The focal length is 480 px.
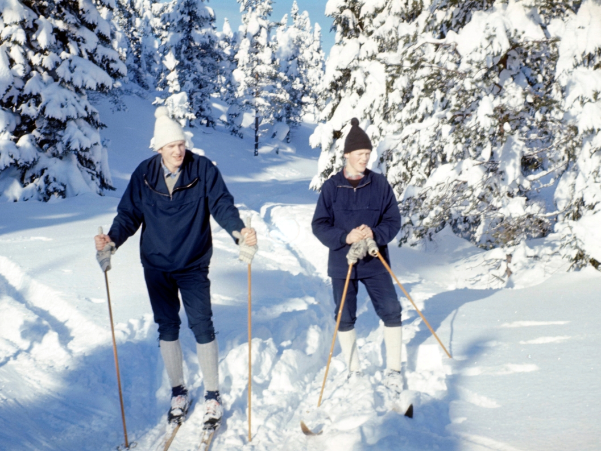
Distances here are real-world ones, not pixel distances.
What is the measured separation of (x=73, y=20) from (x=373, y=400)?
50.0ft

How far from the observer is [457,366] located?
444 centimetres

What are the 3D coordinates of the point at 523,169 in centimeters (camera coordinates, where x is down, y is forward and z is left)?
(-111, 963, -441)

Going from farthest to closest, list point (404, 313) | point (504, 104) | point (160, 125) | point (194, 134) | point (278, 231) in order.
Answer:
1. point (194, 134)
2. point (278, 231)
3. point (504, 104)
4. point (404, 313)
5. point (160, 125)

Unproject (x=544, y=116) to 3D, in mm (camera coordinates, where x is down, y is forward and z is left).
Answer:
(-1818, 8149, -4079)

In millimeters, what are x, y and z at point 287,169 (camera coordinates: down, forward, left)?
(-4396, 37893, 997)

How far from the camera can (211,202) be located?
12.3ft

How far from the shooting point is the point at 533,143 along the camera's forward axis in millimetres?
9449

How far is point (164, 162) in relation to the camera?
366 centimetres

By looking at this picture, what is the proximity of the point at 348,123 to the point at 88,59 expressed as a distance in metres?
8.52

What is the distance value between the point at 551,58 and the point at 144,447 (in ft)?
26.8

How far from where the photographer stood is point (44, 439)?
3.55 m

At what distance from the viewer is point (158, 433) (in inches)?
149

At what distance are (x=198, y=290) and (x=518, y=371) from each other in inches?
109

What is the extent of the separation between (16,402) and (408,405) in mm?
3202

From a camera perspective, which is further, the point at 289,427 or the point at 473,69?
the point at 473,69

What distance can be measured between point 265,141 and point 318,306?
125 feet

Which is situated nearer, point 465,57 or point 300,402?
point 300,402

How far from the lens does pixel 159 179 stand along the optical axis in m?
3.66

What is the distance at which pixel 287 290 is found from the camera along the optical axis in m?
7.78

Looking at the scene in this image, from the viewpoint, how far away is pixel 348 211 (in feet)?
13.7

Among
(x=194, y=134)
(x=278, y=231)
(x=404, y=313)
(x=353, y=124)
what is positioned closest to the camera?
(x=353, y=124)

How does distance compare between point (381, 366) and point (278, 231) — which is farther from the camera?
point (278, 231)
